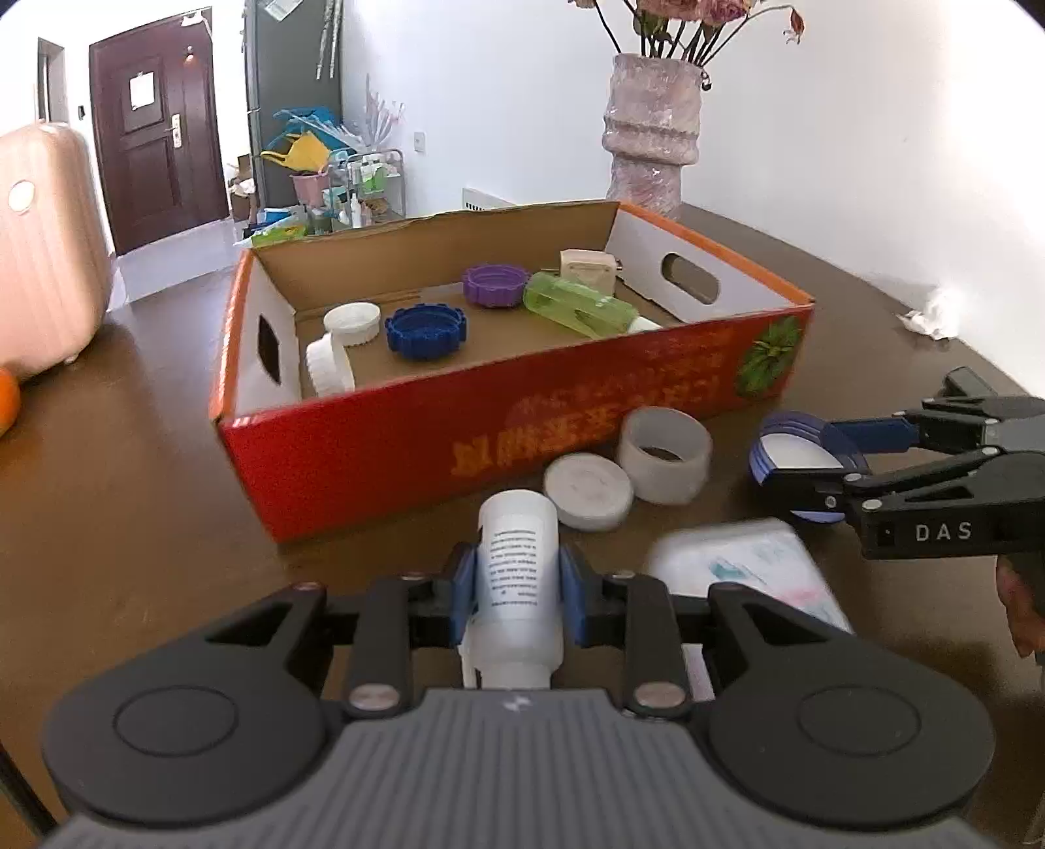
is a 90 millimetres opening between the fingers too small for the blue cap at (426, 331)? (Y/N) N.
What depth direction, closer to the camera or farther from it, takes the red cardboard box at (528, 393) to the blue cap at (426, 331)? farther
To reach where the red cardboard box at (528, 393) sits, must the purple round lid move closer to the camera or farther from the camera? closer
